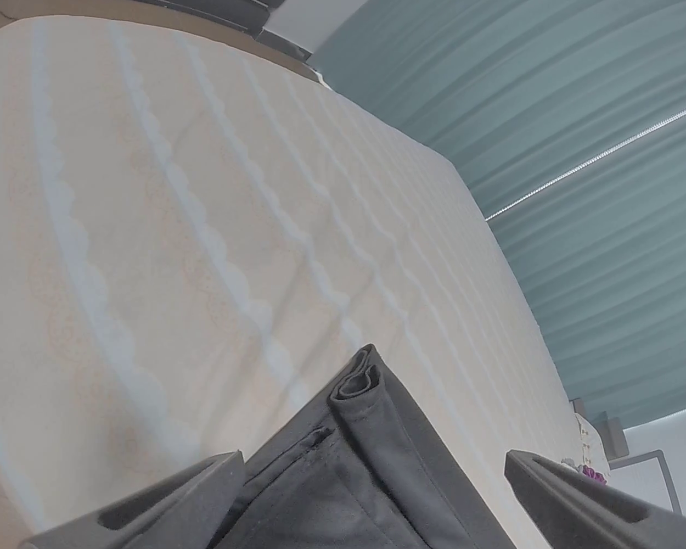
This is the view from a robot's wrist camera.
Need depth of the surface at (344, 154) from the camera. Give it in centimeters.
Roughly 40.4 cm.
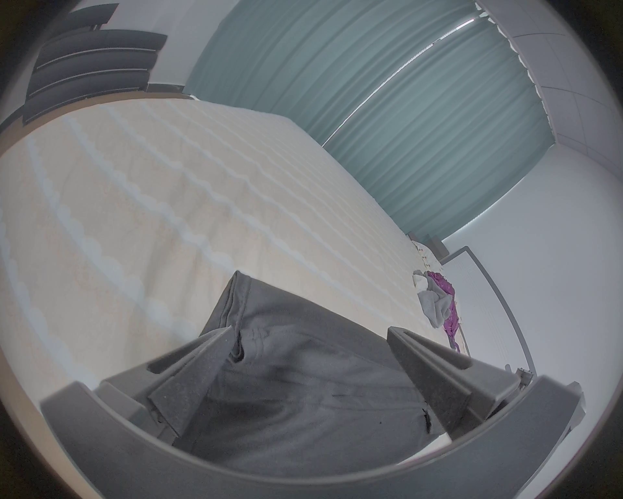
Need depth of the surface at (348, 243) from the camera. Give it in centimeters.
Roughly 40.1 cm.
